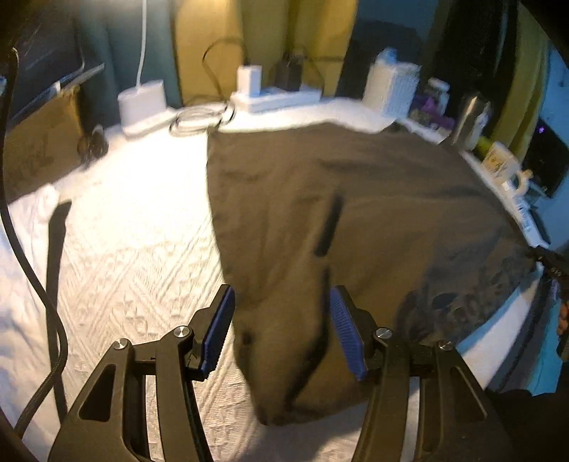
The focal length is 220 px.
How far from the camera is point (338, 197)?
0.202 metres

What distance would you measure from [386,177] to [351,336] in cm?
22.5

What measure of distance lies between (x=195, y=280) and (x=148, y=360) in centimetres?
9.2

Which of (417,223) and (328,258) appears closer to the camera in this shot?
(328,258)

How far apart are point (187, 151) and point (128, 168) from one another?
86 mm

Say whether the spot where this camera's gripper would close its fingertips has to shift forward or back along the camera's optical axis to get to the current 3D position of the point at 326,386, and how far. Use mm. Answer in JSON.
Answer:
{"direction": "back", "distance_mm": 35}

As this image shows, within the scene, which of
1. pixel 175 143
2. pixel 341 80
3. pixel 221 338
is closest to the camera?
pixel 221 338

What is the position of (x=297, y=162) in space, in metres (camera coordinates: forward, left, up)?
(0.230, -0.014, 0.080)

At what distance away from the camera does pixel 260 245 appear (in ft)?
0.545

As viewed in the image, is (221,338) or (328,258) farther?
(328,258)

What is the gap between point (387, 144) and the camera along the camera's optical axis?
305 millimetres

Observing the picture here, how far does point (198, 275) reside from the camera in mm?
153

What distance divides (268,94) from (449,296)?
412mm

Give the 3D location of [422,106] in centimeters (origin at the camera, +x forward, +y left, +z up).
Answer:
(40.6, -35.8, 33.2)

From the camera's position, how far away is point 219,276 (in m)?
0.155

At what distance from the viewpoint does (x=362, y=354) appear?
0.066 metres

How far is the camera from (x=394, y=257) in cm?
16.3

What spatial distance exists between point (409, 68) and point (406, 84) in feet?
0.149

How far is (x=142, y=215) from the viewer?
0.180 meters

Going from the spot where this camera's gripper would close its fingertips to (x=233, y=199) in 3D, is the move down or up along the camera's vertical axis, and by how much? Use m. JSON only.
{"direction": "up", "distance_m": 0.068}

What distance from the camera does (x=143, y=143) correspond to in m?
0.260

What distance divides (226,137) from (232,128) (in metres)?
0.045

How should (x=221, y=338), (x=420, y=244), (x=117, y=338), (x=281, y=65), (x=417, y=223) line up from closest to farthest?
(x=221, y=338) → (x=117, y=338) → (x=420, y=244) → (x=417, y=223) → (x=281, y=65)

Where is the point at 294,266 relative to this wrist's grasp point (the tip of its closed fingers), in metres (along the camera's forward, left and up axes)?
(0.028, -0.008, 0.012)

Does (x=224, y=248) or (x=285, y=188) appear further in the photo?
(x=285, y=188)

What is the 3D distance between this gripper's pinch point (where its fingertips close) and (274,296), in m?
0.015

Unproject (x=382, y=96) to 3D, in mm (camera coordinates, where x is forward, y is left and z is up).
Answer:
(389, -227, 320)
